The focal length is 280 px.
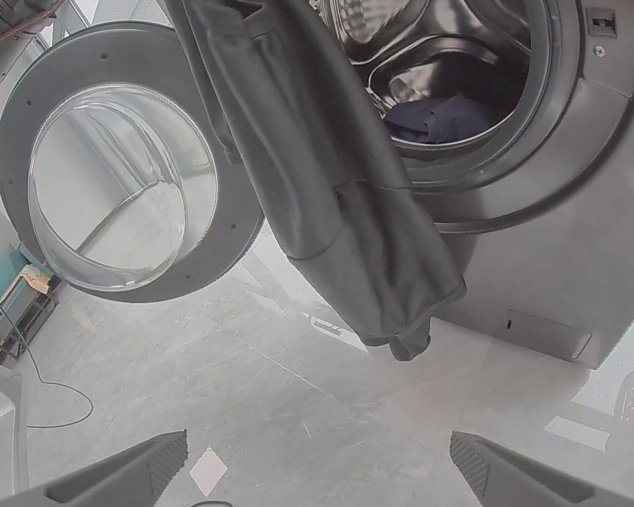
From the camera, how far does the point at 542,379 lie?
0.35 metres

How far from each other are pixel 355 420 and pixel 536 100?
0.49 metres

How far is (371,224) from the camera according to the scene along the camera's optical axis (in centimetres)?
23.7

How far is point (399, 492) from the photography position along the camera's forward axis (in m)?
0.32

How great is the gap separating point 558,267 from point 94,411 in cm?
127.0

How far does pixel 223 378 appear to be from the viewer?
2.039 ft

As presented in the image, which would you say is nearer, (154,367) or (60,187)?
(60,187)

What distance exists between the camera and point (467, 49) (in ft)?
1.31

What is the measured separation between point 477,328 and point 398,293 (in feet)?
0.92

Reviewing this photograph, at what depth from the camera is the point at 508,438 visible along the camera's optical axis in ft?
1.02

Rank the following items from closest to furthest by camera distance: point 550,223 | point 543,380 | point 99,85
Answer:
point 550,223
point 99,85
point 543,380

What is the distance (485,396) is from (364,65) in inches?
26.09

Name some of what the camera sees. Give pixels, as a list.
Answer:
- garment [300,112]
- round glass door [124,167]

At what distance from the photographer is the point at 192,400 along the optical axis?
0.61 m

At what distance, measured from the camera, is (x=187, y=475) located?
1.509ft

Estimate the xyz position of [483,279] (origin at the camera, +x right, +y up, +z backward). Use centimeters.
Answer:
(23.0, -3.2, -35.8)

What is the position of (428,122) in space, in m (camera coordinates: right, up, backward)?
(0.143, 0.173, -0.343)

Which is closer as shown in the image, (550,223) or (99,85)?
(550,223)
